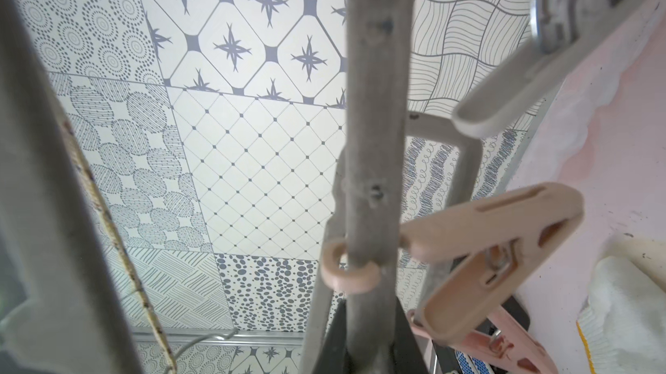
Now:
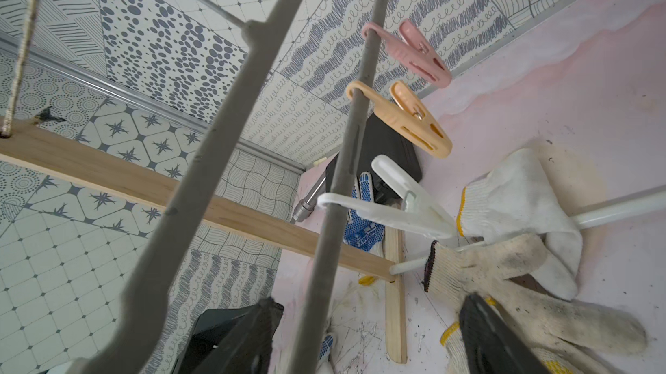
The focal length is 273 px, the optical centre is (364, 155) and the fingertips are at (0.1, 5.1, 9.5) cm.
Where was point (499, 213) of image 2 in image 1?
[630, 355]
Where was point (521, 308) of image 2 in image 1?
out of view
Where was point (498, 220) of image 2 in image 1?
[633, 366]
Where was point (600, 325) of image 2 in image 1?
out of view
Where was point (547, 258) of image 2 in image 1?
out of view
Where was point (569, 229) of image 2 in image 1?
out of view
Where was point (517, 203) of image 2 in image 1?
[638, 335]
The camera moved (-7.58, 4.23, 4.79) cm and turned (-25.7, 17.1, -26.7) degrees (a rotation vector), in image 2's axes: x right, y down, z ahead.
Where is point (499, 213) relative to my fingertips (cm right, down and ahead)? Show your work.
In image 1: (630, 355)
Lens distortion: small, but non-square pixels can throw off triangulation
Depth: about 31.5 cm
Right of the camera: about 15.6 cm
Down from the camera: about 6.3 cm
Offset = (right, down, depth) - fingertips = (15.6, 6.3, 31.5) - (0.1, 5.1, 9.5) = (15.5, 1.2, 22.0) cm
If I closed now, would that point be between the fingertips? no
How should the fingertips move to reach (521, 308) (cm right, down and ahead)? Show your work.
In image 1: out of view, so can't triangulate
Depth: about 27.0 cm
Right of the camera: about 15.6 cm
Down from the camera: about 14.1 cm
Offset = (right, down, depth) - fingertips = (15.6, 14.1, 27.0) - (0.1, 5.1, 9.5) = (15.5, 9.0, 17.5) cm
If I closed now, would that point be between the fingertips? no
